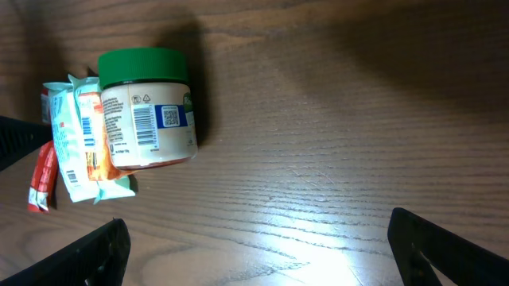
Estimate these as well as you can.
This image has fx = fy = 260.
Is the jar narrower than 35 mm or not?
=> No
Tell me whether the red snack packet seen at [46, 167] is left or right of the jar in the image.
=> Left
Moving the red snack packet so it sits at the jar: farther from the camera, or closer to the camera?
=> Closer
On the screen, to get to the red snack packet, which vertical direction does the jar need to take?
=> Down
